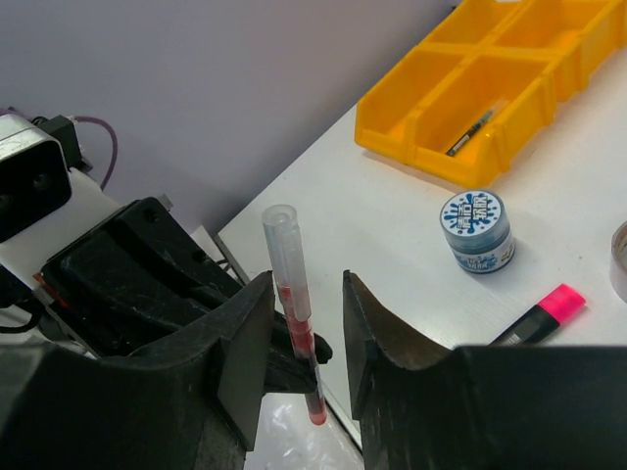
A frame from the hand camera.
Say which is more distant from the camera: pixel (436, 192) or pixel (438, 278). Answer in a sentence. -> Pixel (436, 192) is farther.
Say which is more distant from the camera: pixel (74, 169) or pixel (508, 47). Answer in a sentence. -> Pixel (508, 47) is farther.
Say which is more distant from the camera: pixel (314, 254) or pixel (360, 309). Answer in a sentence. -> Pixel (314, 254) is farther.
